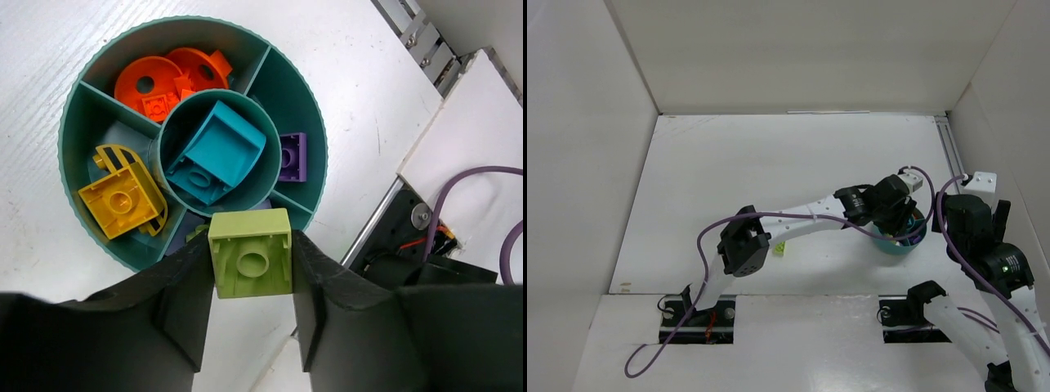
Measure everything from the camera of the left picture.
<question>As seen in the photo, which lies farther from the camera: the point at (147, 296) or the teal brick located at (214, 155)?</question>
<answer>teal brick located at (214, 155)</answer>
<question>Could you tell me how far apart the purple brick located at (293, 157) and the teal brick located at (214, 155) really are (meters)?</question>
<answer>0.07</answer>
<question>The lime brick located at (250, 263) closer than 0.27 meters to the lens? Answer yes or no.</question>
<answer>yes</answer>
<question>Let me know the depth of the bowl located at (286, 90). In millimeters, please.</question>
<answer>211</answer>
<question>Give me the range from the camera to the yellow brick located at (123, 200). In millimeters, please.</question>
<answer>176</answer>
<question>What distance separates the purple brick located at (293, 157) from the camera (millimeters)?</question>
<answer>211</answer>
